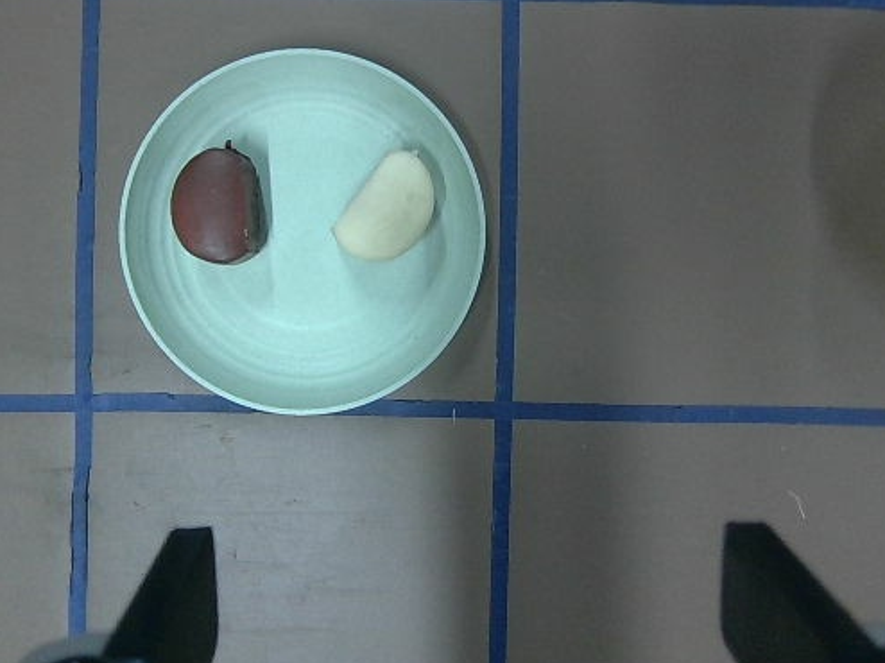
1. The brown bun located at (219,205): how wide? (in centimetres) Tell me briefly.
5.2 cm or so.
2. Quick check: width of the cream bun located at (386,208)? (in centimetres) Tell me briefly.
About 4.2 cm, judging by the image.
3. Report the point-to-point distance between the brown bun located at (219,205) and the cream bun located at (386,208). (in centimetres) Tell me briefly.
~8.8 cm
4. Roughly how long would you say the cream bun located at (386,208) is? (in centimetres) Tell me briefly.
About 6.0 cm.
